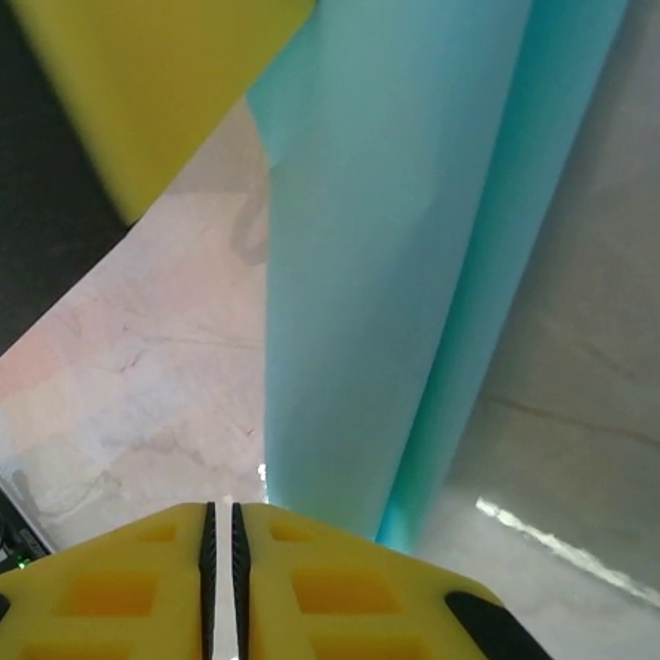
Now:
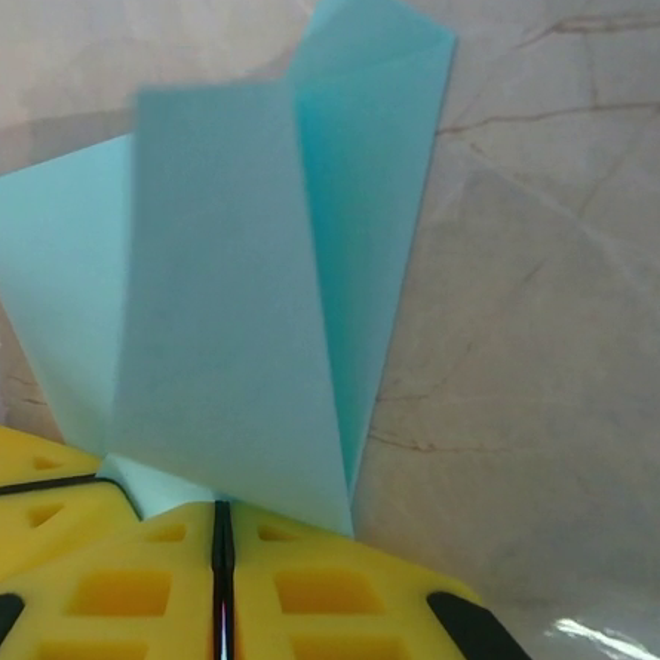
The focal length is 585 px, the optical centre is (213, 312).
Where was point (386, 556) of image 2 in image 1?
on the gripper
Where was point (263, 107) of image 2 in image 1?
out of view
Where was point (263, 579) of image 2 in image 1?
on the gripper
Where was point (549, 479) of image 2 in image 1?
out of view
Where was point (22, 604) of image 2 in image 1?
on the gripper
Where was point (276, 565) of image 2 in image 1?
on the gripper
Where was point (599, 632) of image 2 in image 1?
out of view
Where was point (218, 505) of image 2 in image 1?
on the gripper
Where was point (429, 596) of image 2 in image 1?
on the gripper
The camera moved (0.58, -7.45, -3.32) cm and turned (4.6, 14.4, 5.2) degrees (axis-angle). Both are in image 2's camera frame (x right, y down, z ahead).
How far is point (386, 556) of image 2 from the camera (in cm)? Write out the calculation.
In image 1: it moves with the camera, so can't triangulate
Depth ≈ 7.0 cm
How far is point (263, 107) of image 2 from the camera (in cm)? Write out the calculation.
In image 1: out of view, so can't triangulate
Depth ≈ 6.2 cm
